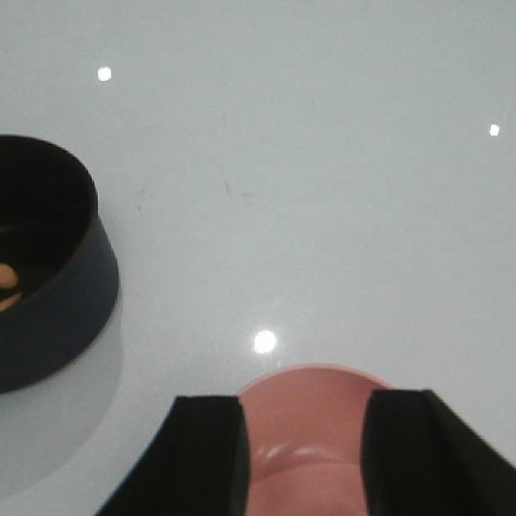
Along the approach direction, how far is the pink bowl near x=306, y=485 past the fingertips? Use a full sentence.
Projected onto the approach axis, the distance from the fingertips to the pink bowl near x=306, y=485 comes to 182 millimetres.
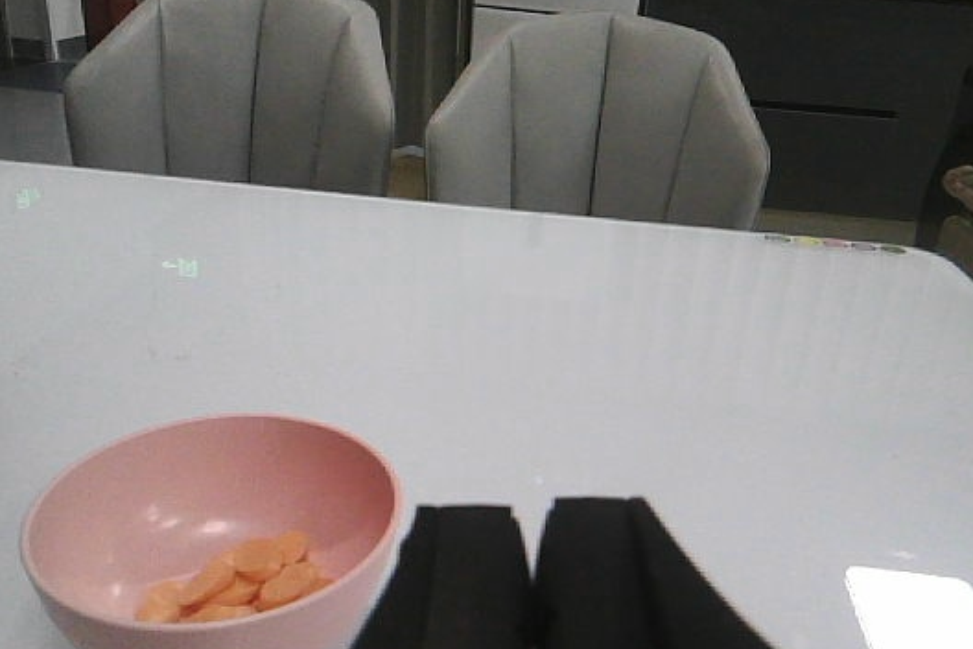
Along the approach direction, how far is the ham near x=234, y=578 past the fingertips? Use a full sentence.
Projected onto the approach axis, the distance from the fingertips to the ham near x=234, y=578 comes to 209 millimetres.
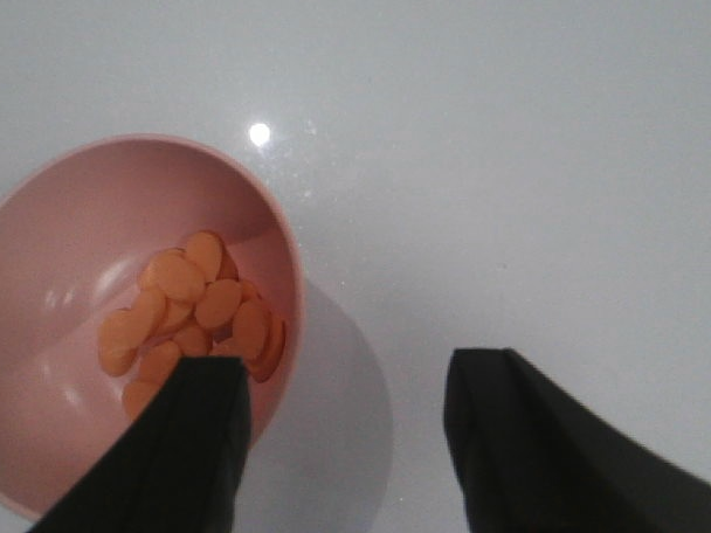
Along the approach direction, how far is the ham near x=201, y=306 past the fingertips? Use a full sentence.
Projected onto the approach axis, the distance from the fingertips to the ham near x=201, y=306 comes to 116 millimetres.
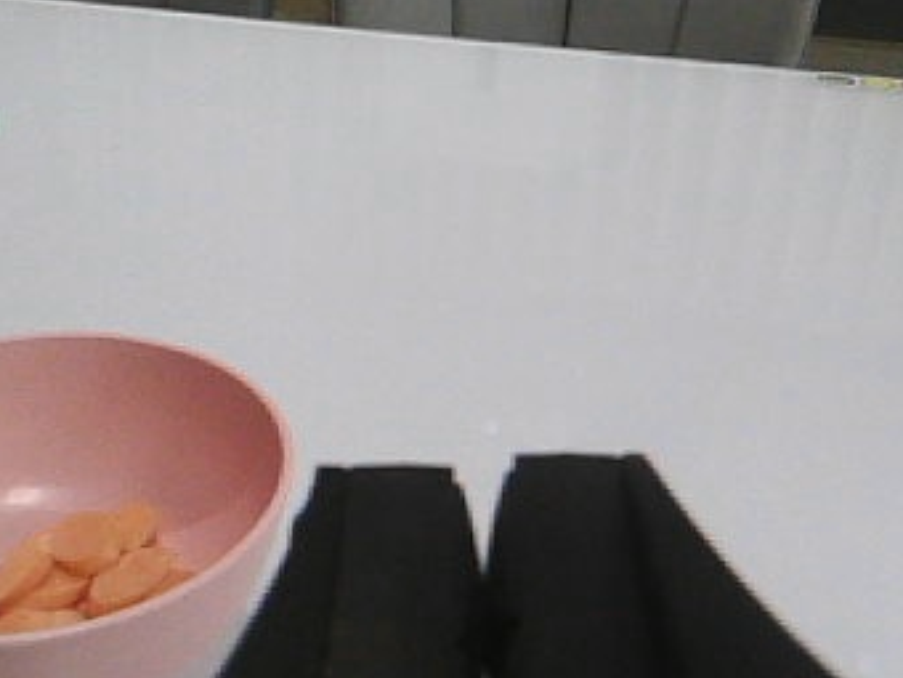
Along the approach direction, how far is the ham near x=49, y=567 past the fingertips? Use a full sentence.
Projected onto the approach axis, the distance from the fingertips to the ham near x=49, y=567 comes to 208 millimetres.
